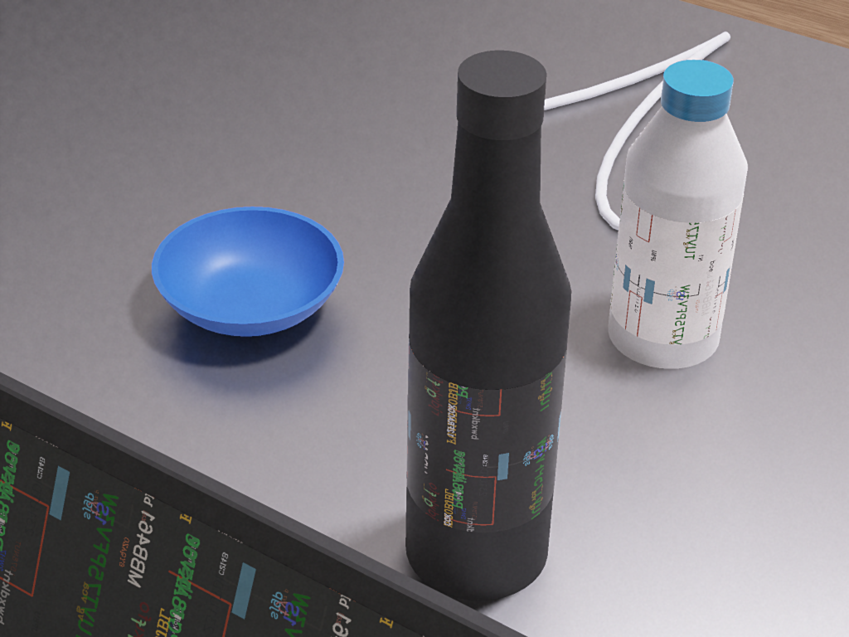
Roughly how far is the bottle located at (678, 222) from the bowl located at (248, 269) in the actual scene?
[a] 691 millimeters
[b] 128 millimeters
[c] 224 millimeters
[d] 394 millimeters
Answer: c
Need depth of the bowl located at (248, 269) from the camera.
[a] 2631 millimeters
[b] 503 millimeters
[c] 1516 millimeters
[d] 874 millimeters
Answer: d
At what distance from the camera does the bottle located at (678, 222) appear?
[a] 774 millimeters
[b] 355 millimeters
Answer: a
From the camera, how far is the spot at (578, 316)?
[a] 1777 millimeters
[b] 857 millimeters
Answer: b
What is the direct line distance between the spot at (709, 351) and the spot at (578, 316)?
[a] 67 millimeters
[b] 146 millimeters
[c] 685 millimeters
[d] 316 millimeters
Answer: a
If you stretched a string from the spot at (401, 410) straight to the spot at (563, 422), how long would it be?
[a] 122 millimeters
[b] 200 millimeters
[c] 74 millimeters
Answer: c
